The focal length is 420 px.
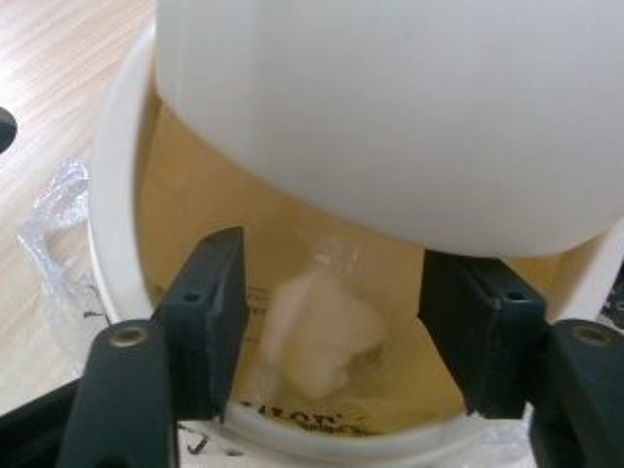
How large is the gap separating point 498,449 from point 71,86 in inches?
13.85

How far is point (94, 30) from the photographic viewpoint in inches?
12.42

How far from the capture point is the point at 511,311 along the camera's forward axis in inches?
2.89

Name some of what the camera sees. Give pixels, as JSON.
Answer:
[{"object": "crumpled white wad", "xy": [318, 332]}]

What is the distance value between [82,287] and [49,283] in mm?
18

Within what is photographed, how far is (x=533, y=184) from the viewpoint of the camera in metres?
0.085

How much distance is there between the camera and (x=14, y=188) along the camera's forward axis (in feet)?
0.808

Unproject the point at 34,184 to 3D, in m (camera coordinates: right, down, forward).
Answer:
(-0.170, -0.030, 0.250)

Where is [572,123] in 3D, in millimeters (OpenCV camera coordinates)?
(48, -20, 79)

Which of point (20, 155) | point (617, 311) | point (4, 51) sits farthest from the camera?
point (4, 51)

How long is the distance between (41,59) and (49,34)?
0.027m

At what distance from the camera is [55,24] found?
12.23 inches

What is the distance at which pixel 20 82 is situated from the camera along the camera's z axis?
0.923 ft

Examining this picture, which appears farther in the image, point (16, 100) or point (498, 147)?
point (16, 100)

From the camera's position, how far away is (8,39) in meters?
0.296

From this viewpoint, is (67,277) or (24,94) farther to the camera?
(24,94)

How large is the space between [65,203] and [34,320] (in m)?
0.066

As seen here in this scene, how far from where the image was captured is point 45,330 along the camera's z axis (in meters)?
0.214
